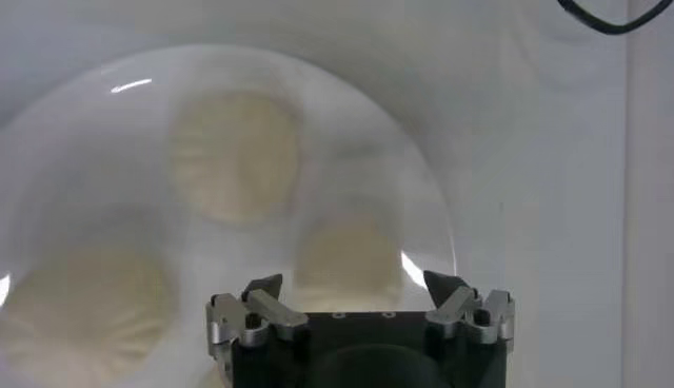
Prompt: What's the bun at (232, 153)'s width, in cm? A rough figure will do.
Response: 8 centimeters

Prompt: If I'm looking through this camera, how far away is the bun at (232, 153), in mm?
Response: 230 millimeters

